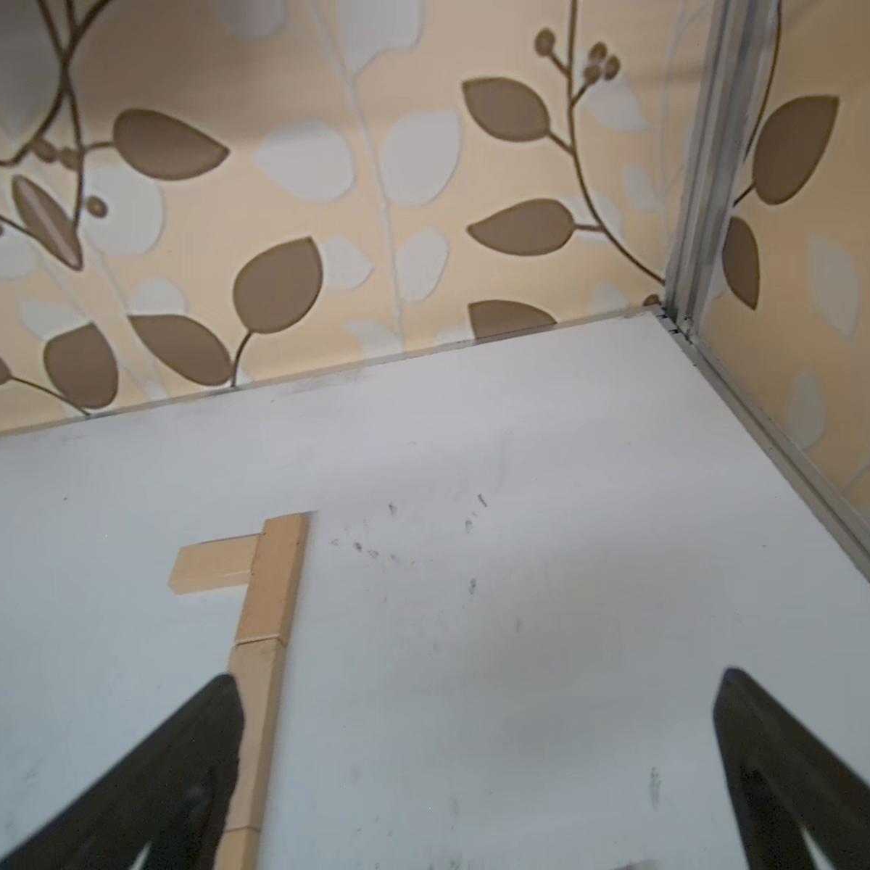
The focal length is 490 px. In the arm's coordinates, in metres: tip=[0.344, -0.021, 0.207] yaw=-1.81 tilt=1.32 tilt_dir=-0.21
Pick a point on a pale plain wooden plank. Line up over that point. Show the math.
Pale plain wooden plank: pixel (217, 563)
Going straight down, the gripper lands: below the picture
Gap right in the picture ≈ -0.206 m
Gap up in the picture ≈ 0.169 m
Picture right, in the arm's axes = (cos(yaw), sin(yaw)) = (cos(-1.81), sin(-1.81)) = (-0.237, -0.972)
Picture up, in the arm's axes = (-sin(yaw), cos(yaw)) = (0.972, -0.237)
Move = gap right × picture right + gap up × picture up = -0.206 × (-0.237, -0.972) + 0.169 × (0.972, -0.237) = (0.213, 0.160) m
New position = tip + move = (0.344, -0.021) + (0.213, 0.160) = (0.557, 0.139) m
Distance to move = √(0.213² + 0.160²) = 0.266 m
Lined up already (within 0.02 m)? 0.266 ≥ 0.02, so no
